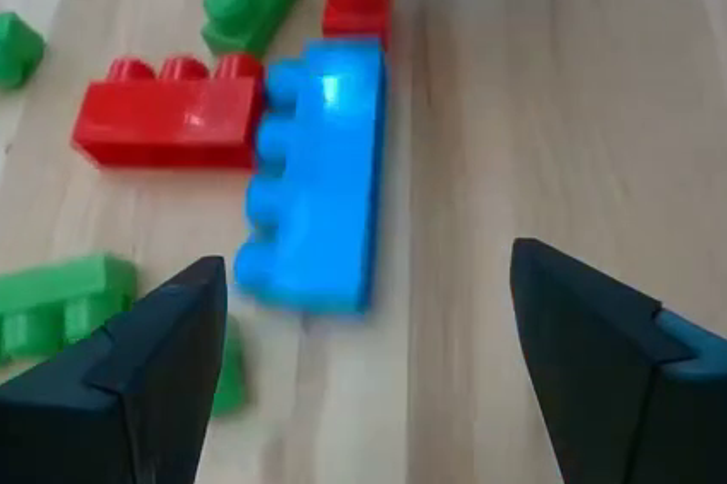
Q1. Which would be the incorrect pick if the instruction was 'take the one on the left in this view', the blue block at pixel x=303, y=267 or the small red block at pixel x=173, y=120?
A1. the blue block

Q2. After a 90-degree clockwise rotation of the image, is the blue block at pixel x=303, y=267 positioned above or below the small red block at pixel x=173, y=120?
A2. below

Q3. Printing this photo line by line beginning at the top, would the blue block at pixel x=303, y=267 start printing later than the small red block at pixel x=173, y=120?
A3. yes

